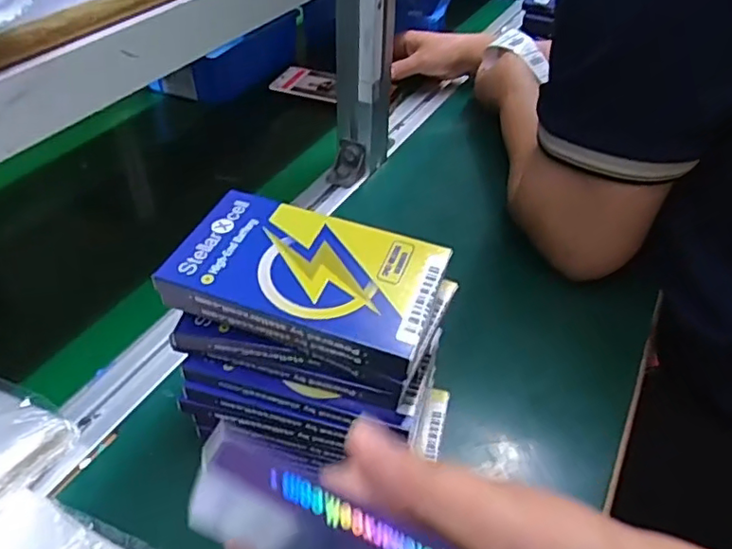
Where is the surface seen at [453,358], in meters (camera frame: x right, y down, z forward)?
(0.105, 0.101, 0.720)

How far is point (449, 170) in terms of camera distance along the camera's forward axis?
0.68m

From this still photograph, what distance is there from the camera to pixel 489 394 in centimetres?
71.1

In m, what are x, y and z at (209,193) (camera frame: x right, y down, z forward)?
(-0.223, -0.116, 0.864)

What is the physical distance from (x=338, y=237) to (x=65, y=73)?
0.17 metres

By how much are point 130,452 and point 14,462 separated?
70mm

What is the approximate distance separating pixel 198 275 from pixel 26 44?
14.3 cm

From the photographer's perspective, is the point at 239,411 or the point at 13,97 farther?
the point at 239,411

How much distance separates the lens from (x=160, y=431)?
16.27 inches

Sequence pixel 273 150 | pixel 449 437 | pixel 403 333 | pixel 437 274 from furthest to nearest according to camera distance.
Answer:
pixel 273 150 → pixel 449 437 → pixel 437 274 → pixel 403 333

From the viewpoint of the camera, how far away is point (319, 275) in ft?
1.00

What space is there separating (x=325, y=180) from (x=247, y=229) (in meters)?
0.30

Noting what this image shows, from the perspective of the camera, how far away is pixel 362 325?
0.29 metres

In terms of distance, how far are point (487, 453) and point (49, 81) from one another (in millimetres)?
613

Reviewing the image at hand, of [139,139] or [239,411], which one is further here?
[139,139]

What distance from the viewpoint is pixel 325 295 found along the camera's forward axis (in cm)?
29.5

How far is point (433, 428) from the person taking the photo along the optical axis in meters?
0.39

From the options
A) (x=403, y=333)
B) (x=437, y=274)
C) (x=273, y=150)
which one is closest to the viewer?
(x=403, y=333)

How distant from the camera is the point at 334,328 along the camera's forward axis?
28.5 cm

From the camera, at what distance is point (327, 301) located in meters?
0.29

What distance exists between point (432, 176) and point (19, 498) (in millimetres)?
503

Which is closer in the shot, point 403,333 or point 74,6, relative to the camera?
point 403,333

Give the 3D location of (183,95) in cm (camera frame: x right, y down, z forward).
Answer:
(-22.6, -22.2, 74.7)
